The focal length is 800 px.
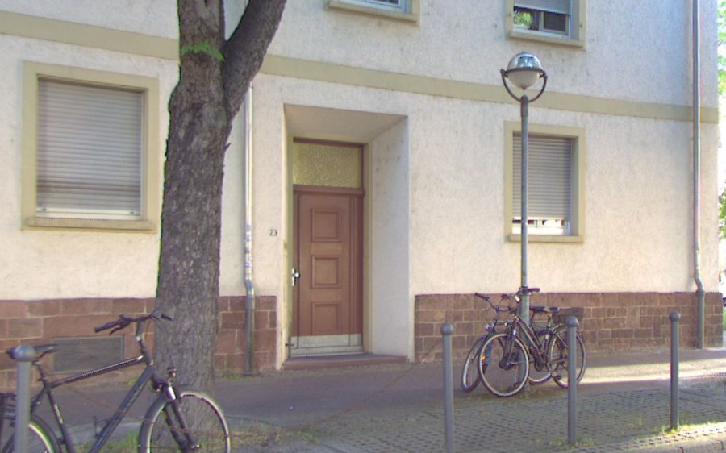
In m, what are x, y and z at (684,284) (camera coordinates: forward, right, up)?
(13.21, 5.41, -0.95)

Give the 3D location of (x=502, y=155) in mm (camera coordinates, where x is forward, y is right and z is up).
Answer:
(12153, 2125, 1036)

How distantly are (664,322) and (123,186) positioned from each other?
8720mm

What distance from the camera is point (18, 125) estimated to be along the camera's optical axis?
901 cm

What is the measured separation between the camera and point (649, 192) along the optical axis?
13060 millimetres

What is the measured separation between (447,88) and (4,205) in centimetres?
613

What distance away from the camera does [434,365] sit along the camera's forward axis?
35.3 feet

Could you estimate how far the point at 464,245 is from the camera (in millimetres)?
11805

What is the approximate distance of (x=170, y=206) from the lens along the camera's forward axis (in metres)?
6.29

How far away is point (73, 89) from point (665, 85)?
30.4 ft

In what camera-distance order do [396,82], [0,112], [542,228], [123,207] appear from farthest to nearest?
[542,228] > [396,82] > [123,207] > [0,112]

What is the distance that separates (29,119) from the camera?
9063mm

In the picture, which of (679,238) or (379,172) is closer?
(379,172)

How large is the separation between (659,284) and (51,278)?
30.4ft

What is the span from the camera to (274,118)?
1060 cm

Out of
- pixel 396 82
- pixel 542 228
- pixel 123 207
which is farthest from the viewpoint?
pixel 542 228

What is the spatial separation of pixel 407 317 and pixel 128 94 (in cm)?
470

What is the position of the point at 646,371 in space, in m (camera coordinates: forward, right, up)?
(10.54, 3.82, -1.88)

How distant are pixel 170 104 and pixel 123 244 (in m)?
3.53

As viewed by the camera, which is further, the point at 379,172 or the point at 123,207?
the point at 379,172

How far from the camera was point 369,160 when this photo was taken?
38.8ft

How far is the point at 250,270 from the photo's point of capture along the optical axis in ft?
33.4

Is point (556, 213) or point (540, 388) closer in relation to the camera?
point (540, 388)
